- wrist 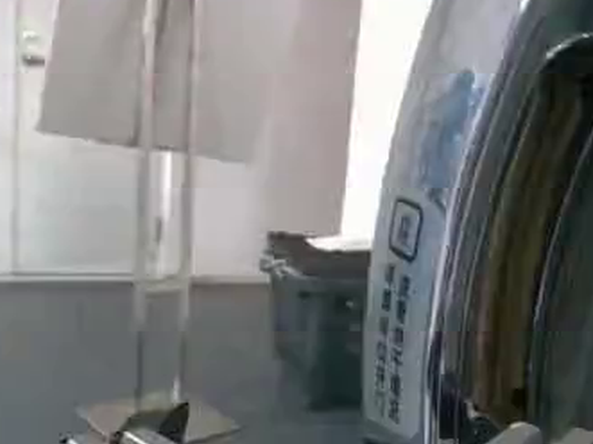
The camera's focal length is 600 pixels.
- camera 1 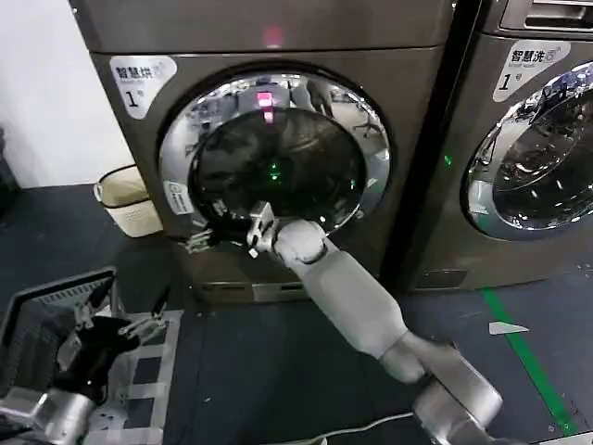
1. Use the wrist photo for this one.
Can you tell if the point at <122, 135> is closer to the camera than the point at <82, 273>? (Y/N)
Y.
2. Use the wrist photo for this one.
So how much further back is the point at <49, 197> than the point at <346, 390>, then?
Depth difference is 4.7 feet.
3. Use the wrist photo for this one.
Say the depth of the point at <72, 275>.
9.8 feet or so.
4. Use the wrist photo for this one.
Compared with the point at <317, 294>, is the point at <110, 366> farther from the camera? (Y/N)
Y.
